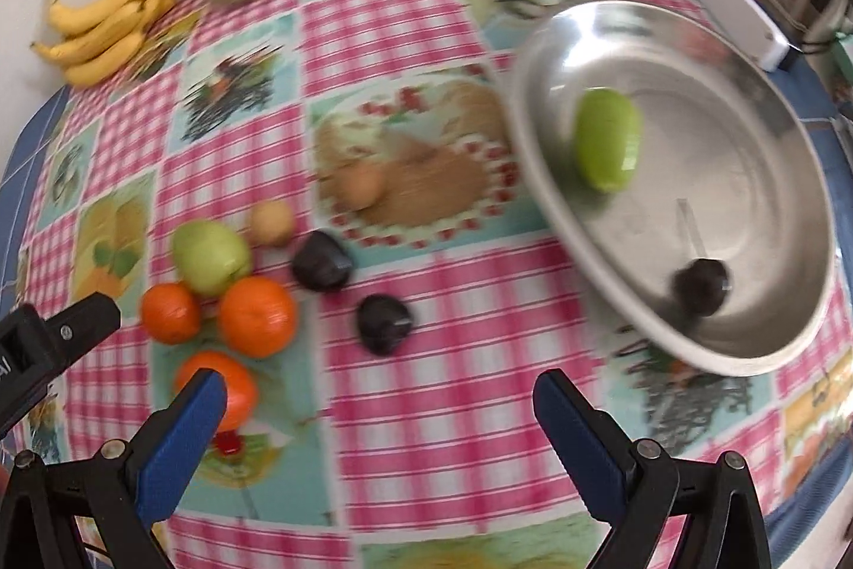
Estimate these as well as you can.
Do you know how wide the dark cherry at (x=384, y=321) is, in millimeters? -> Maybe 24mm.
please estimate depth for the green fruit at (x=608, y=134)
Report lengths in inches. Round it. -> Close to 5in.
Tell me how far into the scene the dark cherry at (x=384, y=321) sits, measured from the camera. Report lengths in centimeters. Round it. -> It's about 15cm away.
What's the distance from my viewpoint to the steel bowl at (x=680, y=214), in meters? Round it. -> The depth is 0.14m.
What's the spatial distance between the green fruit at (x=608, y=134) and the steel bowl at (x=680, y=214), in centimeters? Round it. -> Looks like 7cm.
